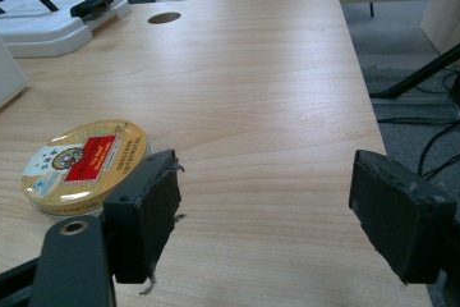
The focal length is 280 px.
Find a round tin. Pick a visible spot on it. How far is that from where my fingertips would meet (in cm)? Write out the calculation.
Where the fingertips would meet: at (264, 169), depth ≈ 11.2 cm
Round tin: at (84, 168), depth ≈ 15.2 cm
Ahead = object depth - fingertip depth = 15.2 - 11.2 = 4.0 cm
Right of the fingertips ≈ -9.5 cm
Down from the fingertips ≈ 0.2 cm
Distance = sqrt(ahead^2 + right^2 + down^2) = sqrt(4.0^2 + (-9.5)^2 + 0.2^2) = 10.3 cm
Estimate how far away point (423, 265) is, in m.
0.07
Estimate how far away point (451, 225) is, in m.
0.07
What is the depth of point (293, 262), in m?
0.13
